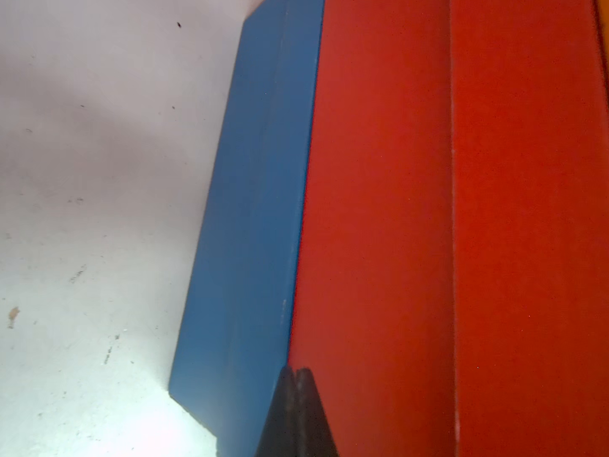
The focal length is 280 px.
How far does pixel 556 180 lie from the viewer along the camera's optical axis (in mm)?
80

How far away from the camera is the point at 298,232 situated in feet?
0.511

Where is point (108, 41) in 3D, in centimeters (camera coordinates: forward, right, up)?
(19.6, -14.2, 12.6)

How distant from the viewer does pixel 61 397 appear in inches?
6.54

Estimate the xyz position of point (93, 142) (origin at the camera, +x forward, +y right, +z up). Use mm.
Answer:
(185, -144, 55)

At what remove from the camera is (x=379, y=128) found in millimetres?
132

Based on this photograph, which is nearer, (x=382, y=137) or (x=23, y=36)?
(x=382, y=137)

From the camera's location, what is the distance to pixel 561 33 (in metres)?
0.092

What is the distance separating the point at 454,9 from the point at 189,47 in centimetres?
21.4

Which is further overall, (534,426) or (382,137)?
(382,137)

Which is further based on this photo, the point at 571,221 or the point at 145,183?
the point at 145,183

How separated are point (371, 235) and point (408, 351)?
4.4 cm

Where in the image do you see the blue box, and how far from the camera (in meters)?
(258,192), 0.190 meters

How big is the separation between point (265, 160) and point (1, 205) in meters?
0.154

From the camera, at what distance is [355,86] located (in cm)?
15.1

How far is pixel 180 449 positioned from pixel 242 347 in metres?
0.122

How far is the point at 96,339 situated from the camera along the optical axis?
7.10 inches

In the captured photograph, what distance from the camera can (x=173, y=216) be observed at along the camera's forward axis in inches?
8.72
